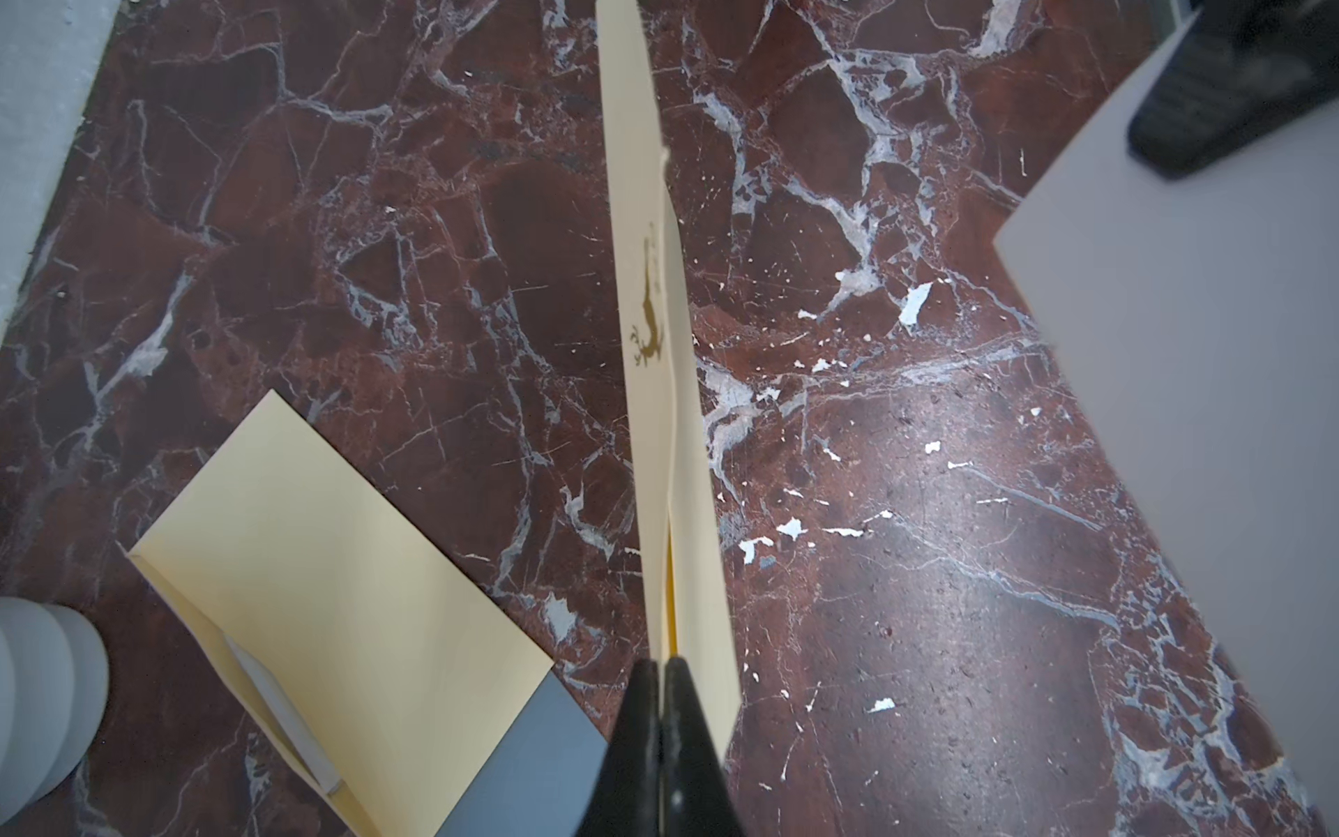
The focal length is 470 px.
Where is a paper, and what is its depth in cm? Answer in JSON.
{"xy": [281, 556], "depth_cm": 25.0}
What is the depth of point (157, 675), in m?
0.24
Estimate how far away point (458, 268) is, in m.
0.28
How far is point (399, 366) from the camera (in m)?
0.27
